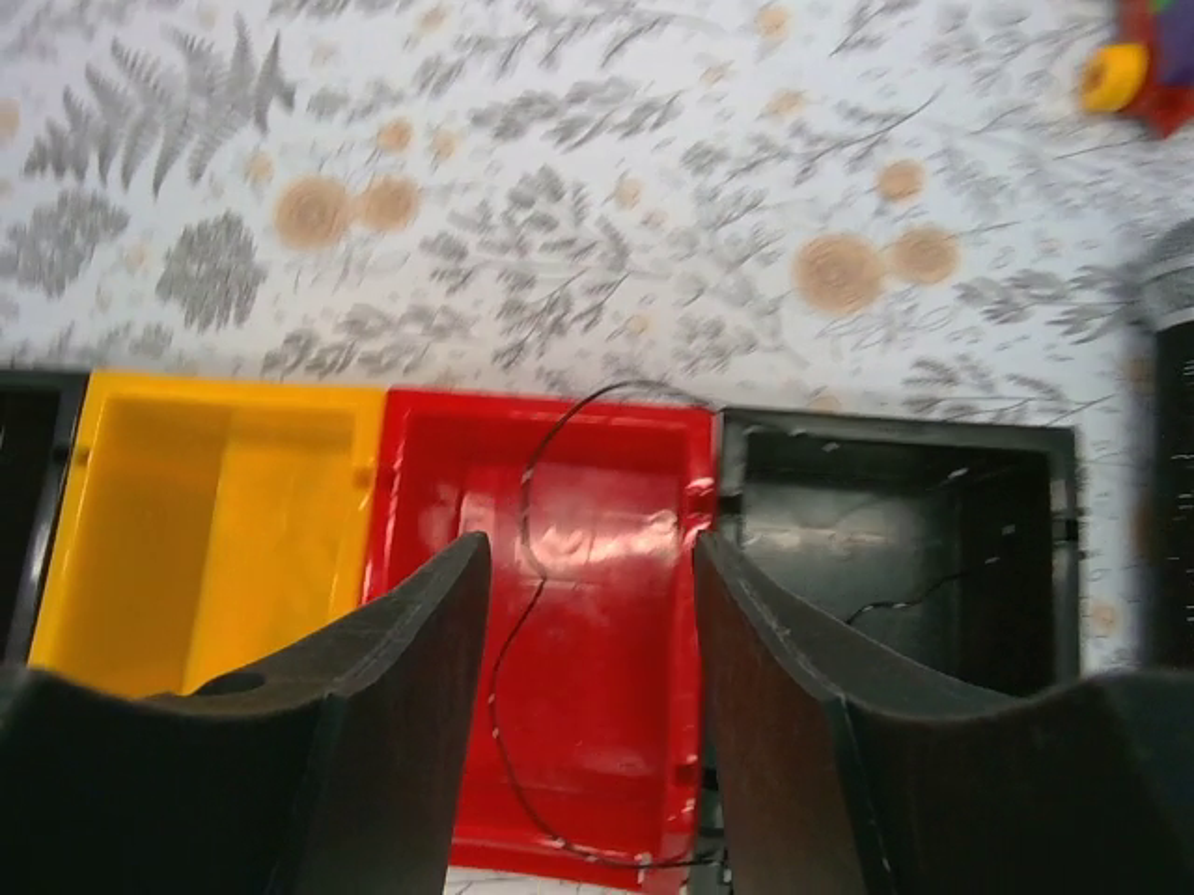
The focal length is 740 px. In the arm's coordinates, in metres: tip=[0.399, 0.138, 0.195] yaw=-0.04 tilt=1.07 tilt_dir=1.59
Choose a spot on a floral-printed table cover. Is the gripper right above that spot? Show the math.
Floral-printed table cover: pixel (855, 206)
Spot straight below the gripper: (640, 578)
Gap right in the picture ≈ 0.103 m
Gap up in the picture ≈ 0.173 m
Picture right, in the arm's axes = (cos(yaw), sin(yaw)) = (cos(-0.04), sin(-0.04)) = (0.999, -0.040)
Picture up, in the arm's axes = (-sin(yaw), cos(yaw)) = (0.040, 0.999)
Move = gap right × picture right + gap up × picture up = 0.103 × (0.999, -0.040) + 0.173 × (0.040, 0.999) = (0.110, 0.169) m
New position = tip + move = (0.399, 0.138) + (0.110, 0.169) = (0.509, 0.307) m
Distance to move = √(0.110² + 0.169²) = 0.202 m
Lined up (within 0.02 m)? 0.202 ≥ 0.02, so no
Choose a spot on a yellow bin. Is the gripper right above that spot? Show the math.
Yellow bin: pixel (213, 530)
Spot straight below the gripper: (640, 578)
Gap right in the picture ≈ -0.202 m
Gap up in the picture ≈ 0.021 m
Picture right, in the arm's axes = (cos(yaw), sin(yaw)) = (cos(-0.04), sin(-0.04)) = (0.999, -0.040)
Picture up, in the arm's axes = (-sin(yaw), cos(yaw)) = (0.040, 0.999)
Move = gap right × picture right + gap up × picture up = -0.202 × (0.999, -0.040) + 0.021 × (0.040, 0.999) = (-0.201, 0.029) m
New position = tip + move = (0.399, 0.138) + (-0.201, 0.029) = (0.198, 0.167) m
Distance to move = √((-0.201)² + 0.029²) = 0.203 m
Lined up (within 0.02 m)? 0.203 ≥ 0.02, so no
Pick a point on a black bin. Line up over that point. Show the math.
Black bin: pixel (930, 532)
Spot straight below the gripper: (640, 578)
Gap right in the picture ≈ 0.124 m
Gap up in the picture ≈ 0.019 m
Picture right, in the arm's axes = (cos(yaw), sin(yaw)) = (cos(-0.04), sin(-0.04)) = (0.999, -0.040)
Picture up, in the arm's axes = (-sin(yaw), cos(yaw)) = (0.040, 0.999)
Move = gap right × picture right + gap up × picture up = 0.124 × (0.999, -0.040) + 0.019 × (0.040, 0.999) = (0.125, 0.014) m
New position = tip + move = (0.399, 0.138) + (0.125, 0.014) = (0.524, 0.152) m
Distance to move = √(0.125² + 0.014²) = 0.126 m
Lined up already (within 0.02 m)? 0.126 ≥ 0.02, so no
